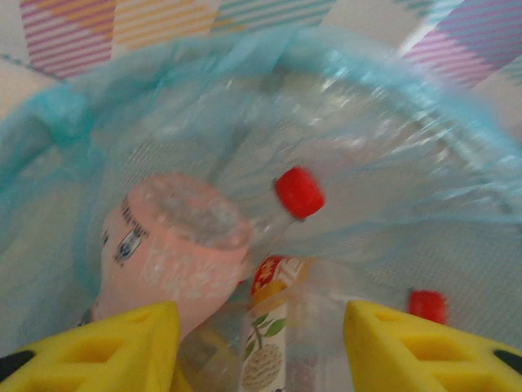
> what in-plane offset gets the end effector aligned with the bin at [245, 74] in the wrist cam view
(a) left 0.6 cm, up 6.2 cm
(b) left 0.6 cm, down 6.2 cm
(a)
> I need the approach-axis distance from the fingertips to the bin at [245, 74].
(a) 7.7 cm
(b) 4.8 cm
(b)
